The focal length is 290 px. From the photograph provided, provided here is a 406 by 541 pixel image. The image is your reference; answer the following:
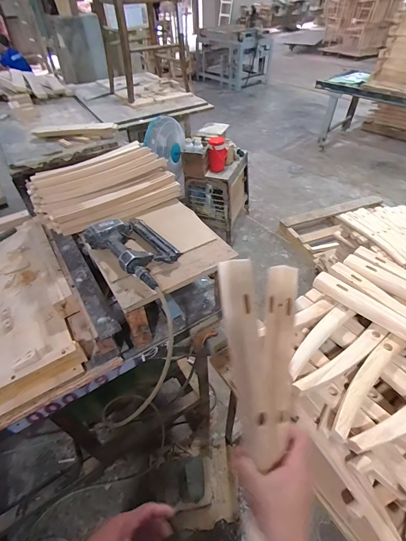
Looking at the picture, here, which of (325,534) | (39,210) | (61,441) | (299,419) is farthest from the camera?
(61,441)

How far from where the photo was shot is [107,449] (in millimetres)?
1292

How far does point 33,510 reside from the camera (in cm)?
106.9

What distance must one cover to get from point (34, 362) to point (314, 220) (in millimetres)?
2255

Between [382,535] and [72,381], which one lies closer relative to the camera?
[382,535]

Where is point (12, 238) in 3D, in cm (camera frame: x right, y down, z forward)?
(-71.5, -11.9, 109.3)

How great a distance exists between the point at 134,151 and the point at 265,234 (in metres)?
1.780

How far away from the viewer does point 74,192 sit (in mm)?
879

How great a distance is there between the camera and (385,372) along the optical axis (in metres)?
0.627

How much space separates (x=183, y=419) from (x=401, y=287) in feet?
3.742

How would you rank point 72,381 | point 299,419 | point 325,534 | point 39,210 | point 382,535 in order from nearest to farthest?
1. point 382,535
2. point 299,419
3. point 72,381
4. point 39,210
5. point 325,534

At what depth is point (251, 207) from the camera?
2641 millimetres

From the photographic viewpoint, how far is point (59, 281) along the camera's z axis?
840mm

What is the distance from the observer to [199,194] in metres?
2.192

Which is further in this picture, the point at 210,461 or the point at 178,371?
the point at 178,371

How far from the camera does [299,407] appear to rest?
0.657 m

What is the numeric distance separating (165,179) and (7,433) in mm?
821

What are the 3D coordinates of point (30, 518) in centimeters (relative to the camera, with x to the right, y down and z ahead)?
(-66.3, 95.6, 112.2)

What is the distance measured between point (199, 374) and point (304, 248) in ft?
4.739

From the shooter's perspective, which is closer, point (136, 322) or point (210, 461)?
point (136, 322)

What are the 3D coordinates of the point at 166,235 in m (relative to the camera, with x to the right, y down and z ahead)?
(-0.115, -0.110, 0.921)

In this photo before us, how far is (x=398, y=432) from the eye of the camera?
52.1 cm

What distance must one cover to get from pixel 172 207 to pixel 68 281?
39.3 cm
